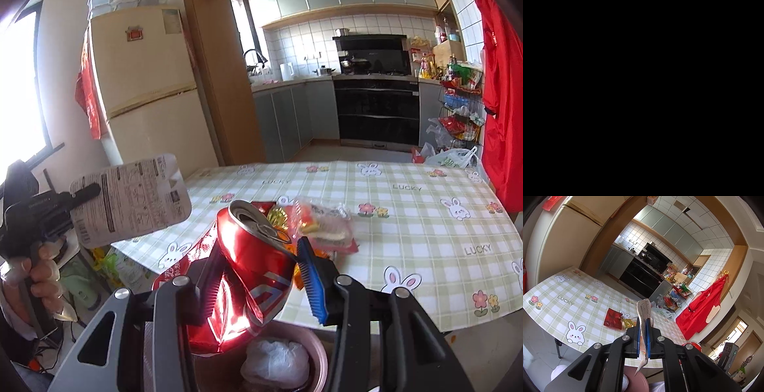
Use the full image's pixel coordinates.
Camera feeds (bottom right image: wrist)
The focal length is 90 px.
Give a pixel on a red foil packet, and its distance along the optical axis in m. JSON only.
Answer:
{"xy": [613, 319], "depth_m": 0.410}

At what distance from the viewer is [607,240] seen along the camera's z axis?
77.6 centimetres

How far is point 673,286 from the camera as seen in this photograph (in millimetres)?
1940

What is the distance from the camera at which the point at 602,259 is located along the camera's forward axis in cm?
101.7

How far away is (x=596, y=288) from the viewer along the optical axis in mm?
576

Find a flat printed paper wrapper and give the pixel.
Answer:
(644, 315)

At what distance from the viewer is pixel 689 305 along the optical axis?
1.195 m

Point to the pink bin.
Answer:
(639, 382)

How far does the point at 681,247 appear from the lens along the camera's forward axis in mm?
2165

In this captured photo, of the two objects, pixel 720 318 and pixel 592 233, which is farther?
pixel 720 318

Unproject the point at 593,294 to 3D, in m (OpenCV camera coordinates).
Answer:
(-0.296, -0.008, 0.504)

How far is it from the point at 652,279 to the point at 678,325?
136.4cm

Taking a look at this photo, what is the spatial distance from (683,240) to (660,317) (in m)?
2.337

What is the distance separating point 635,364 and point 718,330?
4.318 metres

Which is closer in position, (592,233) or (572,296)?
(572,296)

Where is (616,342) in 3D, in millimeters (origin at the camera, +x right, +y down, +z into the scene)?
(-22, 39, 70)

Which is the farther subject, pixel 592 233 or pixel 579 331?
pixel 592 233

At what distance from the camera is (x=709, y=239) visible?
58.86 inches

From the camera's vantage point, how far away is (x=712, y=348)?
3023mm

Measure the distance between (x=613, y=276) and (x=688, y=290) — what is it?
1797 millimetres
